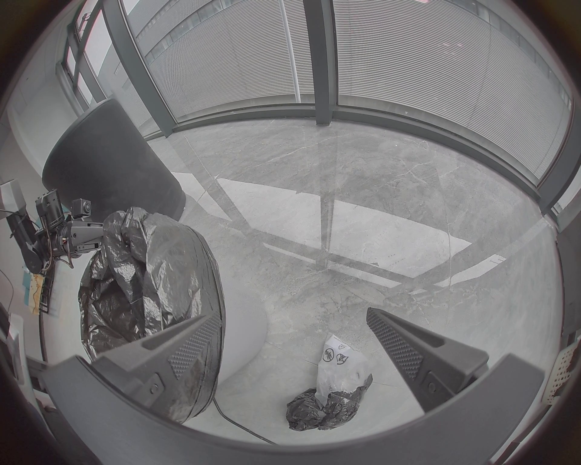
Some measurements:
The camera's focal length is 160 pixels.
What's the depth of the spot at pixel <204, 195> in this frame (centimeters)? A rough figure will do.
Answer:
The camera is 51 centimeters from the spot at pixel <204, 195>.
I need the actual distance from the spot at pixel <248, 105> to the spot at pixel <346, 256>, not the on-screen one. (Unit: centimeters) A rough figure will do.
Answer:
I get 102 centimeters.
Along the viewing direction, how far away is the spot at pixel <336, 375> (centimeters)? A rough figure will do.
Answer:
The camera is 18 centimeters from the spot at pixel <336, 375>.
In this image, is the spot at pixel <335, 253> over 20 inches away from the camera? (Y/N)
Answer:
N
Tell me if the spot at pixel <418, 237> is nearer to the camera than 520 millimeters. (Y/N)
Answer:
Y
